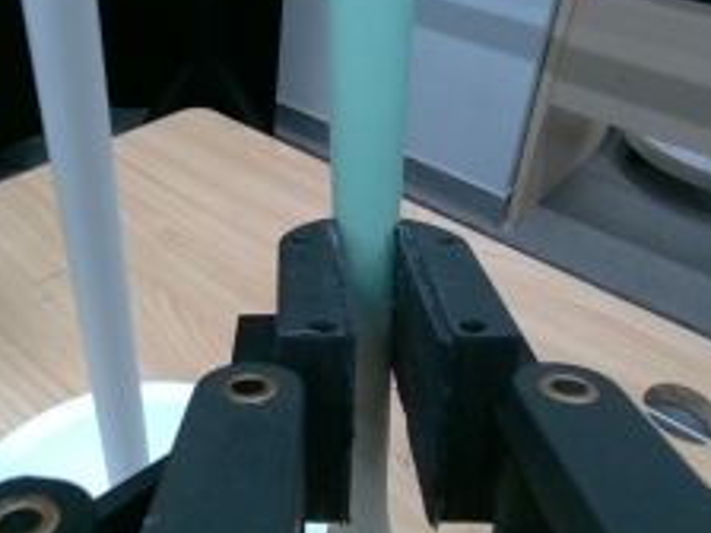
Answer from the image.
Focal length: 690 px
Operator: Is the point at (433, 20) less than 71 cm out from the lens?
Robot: no
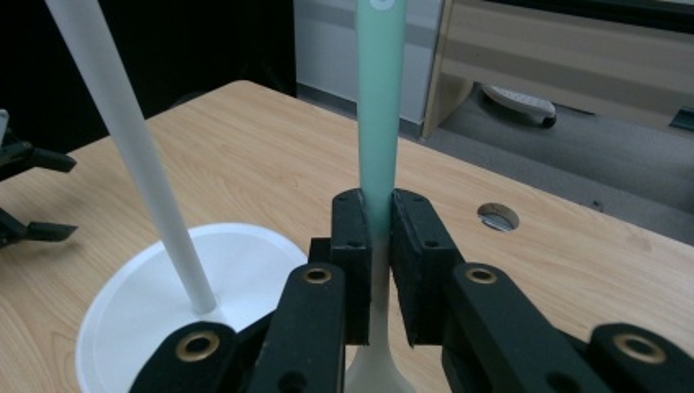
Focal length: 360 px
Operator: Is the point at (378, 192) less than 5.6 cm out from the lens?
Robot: no
